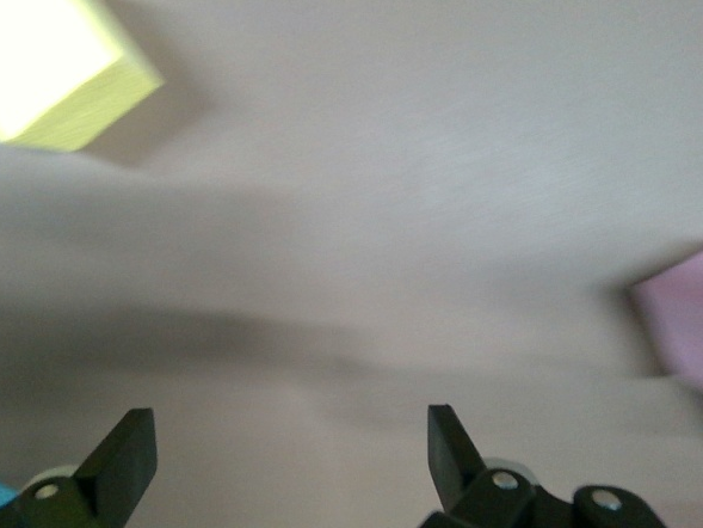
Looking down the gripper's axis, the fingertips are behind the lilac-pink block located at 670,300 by 107 mm.
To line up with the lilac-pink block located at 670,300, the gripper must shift right.
